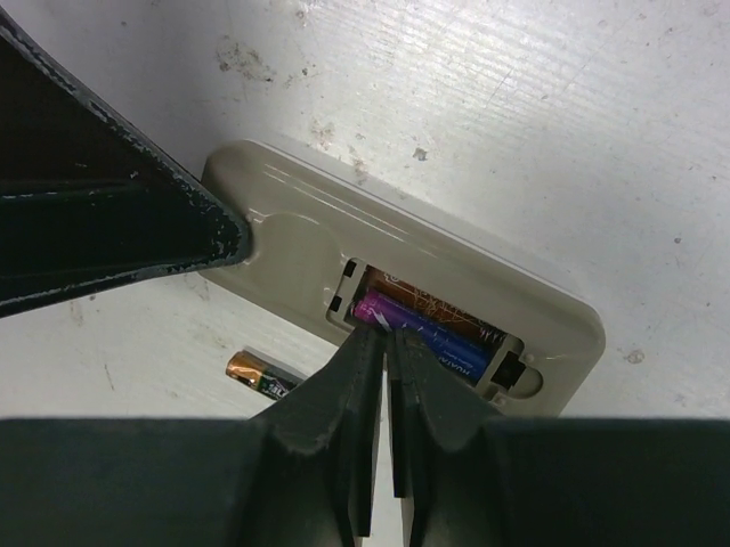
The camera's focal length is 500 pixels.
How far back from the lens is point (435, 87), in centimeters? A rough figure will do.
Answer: 15 centimeters
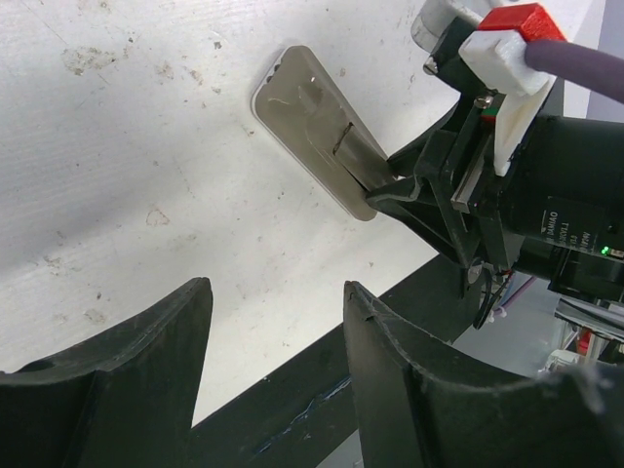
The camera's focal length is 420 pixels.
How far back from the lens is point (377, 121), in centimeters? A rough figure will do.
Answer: 32 centimeters
